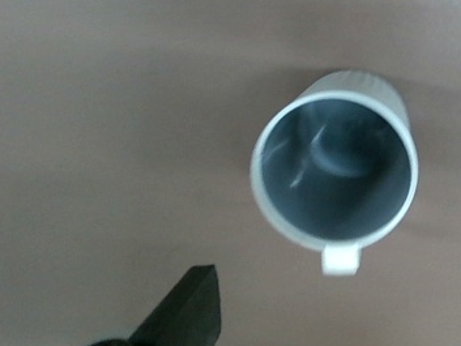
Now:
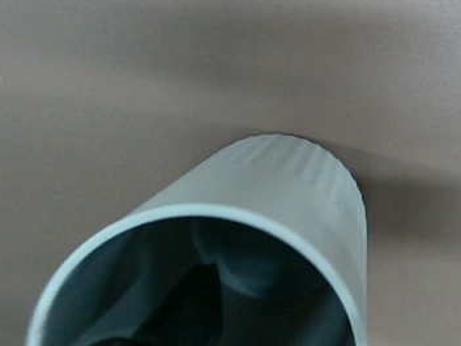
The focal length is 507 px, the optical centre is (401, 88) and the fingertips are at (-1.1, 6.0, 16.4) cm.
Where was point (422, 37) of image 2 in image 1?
[438, 5]
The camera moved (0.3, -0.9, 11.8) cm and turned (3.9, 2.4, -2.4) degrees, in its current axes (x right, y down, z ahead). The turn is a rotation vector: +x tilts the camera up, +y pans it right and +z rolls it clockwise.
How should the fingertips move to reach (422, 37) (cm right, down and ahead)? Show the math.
Match in image 1: (438, 5)
Lens distortion: small
Without the rotation = (438, 5) rotated by (-3.9, -2.4, 2.4) degrees = (419, 41)
Shift in y = 41 − 37 = 4 px, too small to triangulate
Depth ≈ 20.0 cm
Right of the camera = (x − centre x) × depth / focal length = (422 − 401) × 20.0 / 507 = 0.8 cm
Down from the camera = (y − centre y) × depth / focal length = (37 − 88) × 20.0 / 507 = -2.0 cm
Offset = (right, down, depth) − fingertips = (0.8, -2.0, 20.0) − (-1.1, 6.0, 16.4) = (1.9, -8.0, 3.6) cm
Between the fingers? no
